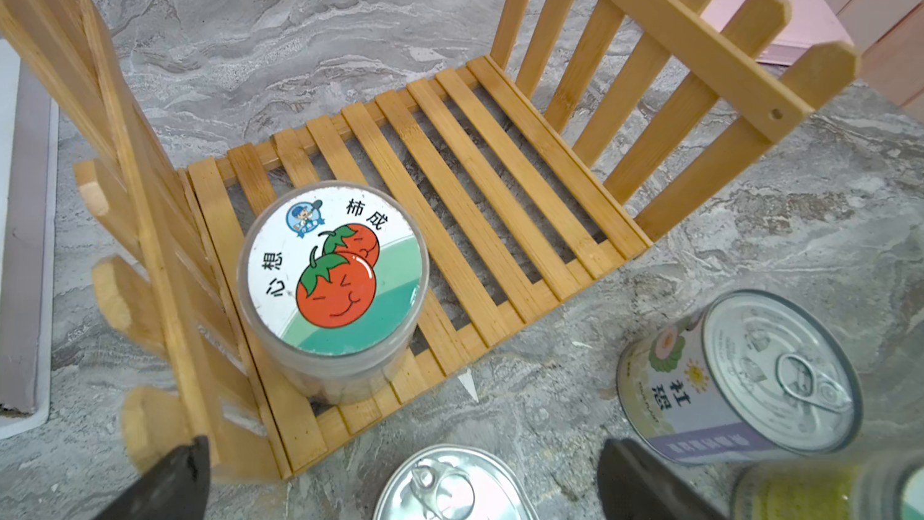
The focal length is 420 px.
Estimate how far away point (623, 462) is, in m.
0.085
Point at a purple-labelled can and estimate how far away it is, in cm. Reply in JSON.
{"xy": [742, 385], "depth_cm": 19.7}
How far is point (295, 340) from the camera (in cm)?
16.2
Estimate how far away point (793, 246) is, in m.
0.335
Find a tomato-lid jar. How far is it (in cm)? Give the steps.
Location: (333, 267)
Opposite edges: (240, 259), (417, 318)
Apparent size = √((417 − 240)² + (318 − 259)²) = 187 px
True size ≈ 7.8 cm
Distance from the camera = focal length × true size / apparent size = 420 × 7.8 / 187 = 17.5 cm
